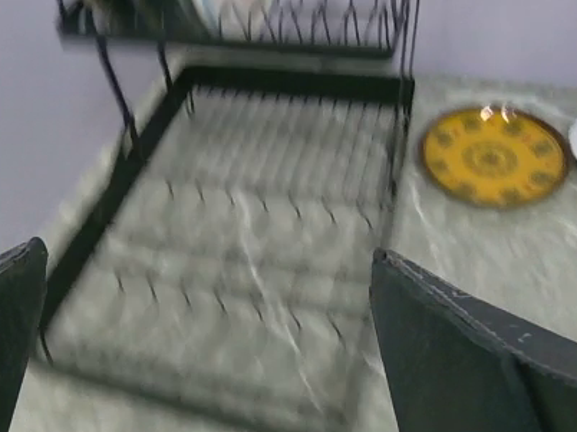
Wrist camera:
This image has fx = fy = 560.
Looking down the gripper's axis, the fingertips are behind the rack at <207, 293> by 18.5 cm.
